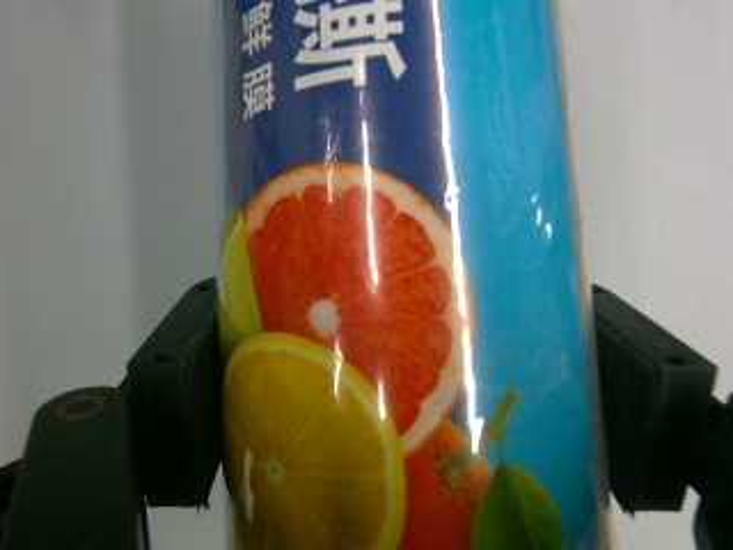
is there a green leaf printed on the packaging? yes, there's a green leaf near the bottom of the printed design.
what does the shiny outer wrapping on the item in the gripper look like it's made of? clear plastic film
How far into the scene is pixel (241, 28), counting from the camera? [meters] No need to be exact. About 0.07 m.
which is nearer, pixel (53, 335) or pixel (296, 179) Pixel (296, 179) sits closer.
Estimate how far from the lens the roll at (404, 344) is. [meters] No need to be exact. Its depth is about 0.06 m.
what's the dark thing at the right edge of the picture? it's one of the gripper's black fingers.
